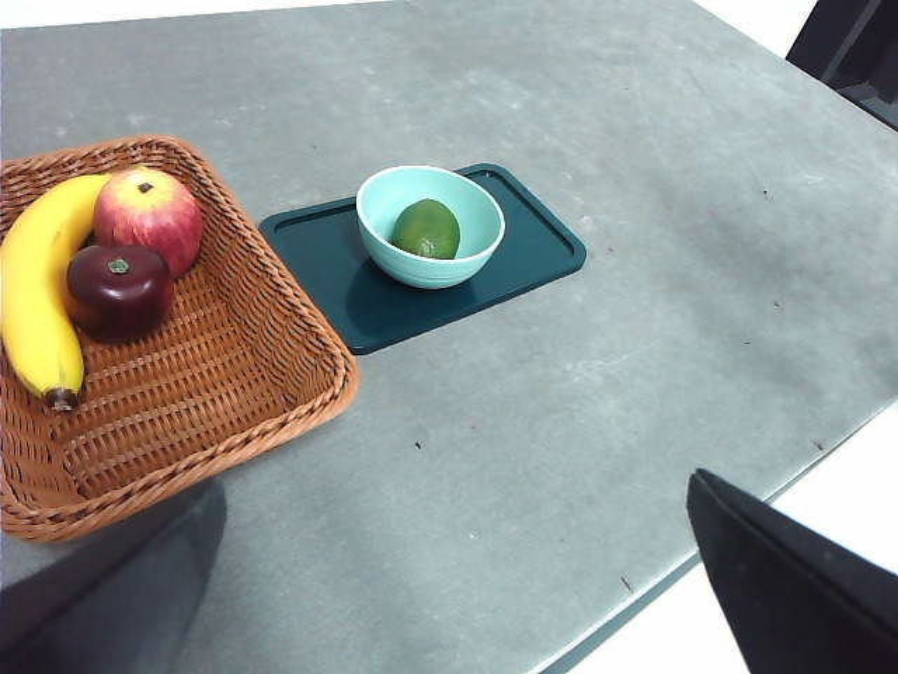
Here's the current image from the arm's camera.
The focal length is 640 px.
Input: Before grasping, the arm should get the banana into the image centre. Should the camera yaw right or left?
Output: left
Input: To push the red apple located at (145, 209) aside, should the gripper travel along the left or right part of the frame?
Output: left
